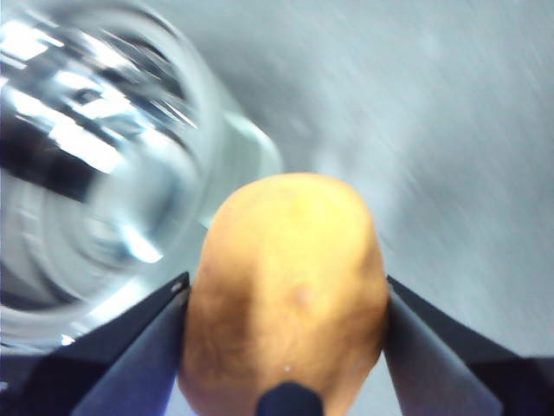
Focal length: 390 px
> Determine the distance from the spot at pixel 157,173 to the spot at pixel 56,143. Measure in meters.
Straight line: 0.087 meters.
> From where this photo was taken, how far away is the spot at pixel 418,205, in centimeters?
I'd say 32.8 centimeters.
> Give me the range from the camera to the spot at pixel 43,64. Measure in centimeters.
The camera is 29.9 centimeters from the spot at pixel 43,64.
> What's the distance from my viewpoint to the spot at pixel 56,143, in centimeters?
It's 33.0 centimeters away.
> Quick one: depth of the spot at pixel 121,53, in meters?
Depth: 0.296 meters.
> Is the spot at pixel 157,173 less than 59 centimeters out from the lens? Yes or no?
Yes
